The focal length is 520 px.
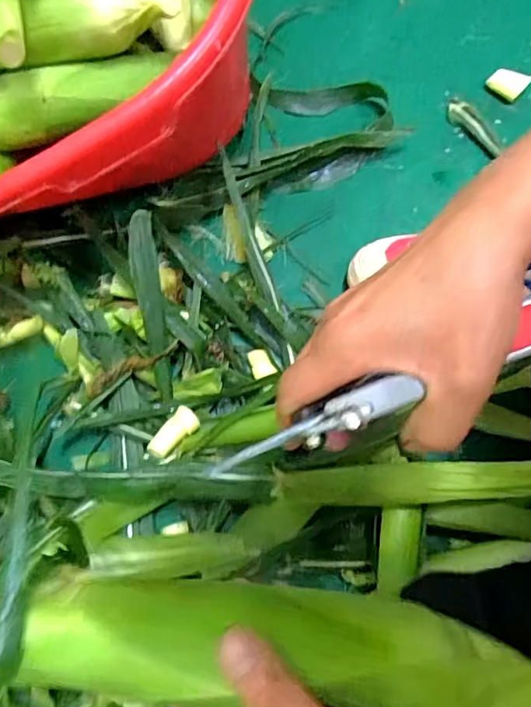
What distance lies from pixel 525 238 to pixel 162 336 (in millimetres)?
324

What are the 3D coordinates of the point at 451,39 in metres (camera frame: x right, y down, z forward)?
(0.225, -0.387, 0.650)

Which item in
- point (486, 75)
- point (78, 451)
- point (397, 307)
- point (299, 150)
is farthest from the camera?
point (486, 75)

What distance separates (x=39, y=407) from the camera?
0.465 metres

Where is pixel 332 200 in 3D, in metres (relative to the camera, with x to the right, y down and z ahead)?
(0.071, -0.169, 0.574)

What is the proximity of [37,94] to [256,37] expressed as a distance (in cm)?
36.0

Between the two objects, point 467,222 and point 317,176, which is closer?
point 467,222

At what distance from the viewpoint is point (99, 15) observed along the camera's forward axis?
0.363m

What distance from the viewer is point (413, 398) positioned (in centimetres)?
22.6

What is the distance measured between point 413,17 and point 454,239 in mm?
576

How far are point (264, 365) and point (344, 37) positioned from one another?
1.492ft

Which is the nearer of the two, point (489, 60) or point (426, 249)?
point (426, 249)

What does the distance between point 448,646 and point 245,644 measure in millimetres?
106

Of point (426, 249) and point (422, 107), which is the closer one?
point (426, 249)

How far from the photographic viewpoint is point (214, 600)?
9.60 inches

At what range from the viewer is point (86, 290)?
524 millimetres

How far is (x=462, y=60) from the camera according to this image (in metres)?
0.638

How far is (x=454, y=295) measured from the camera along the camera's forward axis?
0.216m

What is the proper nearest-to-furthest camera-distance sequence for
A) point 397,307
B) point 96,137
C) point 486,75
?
point 397,307 < point 96,137 < point 486,75

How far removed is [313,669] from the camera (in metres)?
0.234

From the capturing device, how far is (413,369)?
0.727 feet

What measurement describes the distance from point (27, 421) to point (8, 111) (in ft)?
0.925

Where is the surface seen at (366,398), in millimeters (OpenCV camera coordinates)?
(43, 19, 233)
